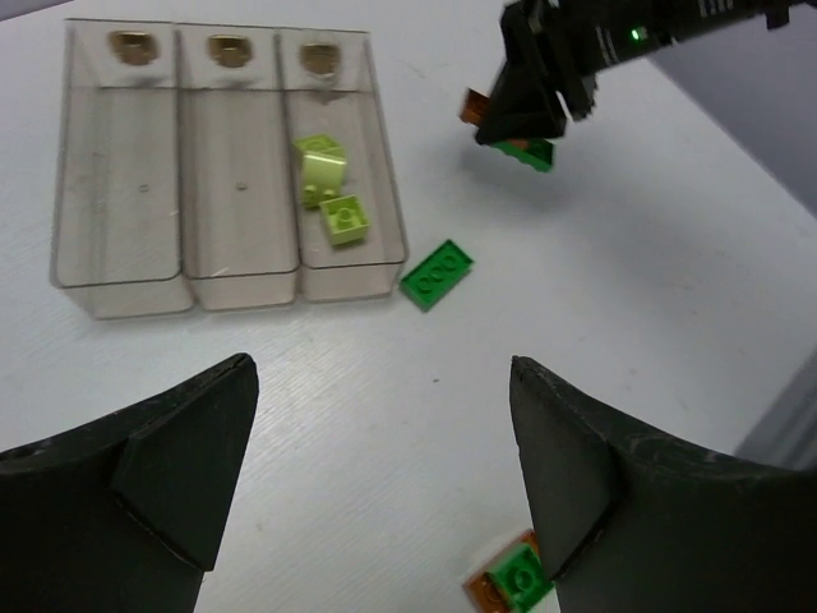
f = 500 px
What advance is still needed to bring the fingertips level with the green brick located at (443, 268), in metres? Around 0.220 m
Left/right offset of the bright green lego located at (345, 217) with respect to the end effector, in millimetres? 42 mm to the left
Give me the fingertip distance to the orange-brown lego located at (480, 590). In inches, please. Around 10.4 in
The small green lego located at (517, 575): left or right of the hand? Right
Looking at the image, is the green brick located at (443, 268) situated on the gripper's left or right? Right
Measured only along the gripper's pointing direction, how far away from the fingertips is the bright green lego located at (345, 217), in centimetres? Around 25.0 cm
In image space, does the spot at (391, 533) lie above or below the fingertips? Below
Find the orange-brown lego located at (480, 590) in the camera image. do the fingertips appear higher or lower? Higher
